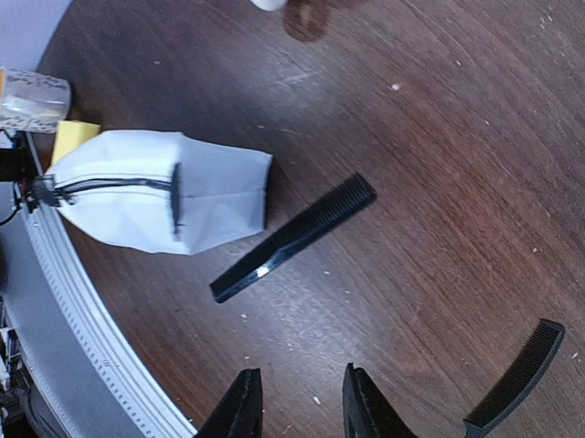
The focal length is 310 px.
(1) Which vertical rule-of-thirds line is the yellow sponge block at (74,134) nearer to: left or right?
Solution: left
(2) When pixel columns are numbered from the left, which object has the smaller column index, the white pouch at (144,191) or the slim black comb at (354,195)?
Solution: the white pouch
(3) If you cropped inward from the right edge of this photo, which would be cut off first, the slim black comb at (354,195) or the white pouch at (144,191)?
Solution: the slim black comb
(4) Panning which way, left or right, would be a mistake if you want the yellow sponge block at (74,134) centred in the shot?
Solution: right
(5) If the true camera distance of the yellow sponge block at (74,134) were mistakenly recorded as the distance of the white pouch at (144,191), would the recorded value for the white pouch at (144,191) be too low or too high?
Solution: too high
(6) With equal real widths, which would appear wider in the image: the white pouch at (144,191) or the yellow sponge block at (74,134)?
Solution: the white pouch
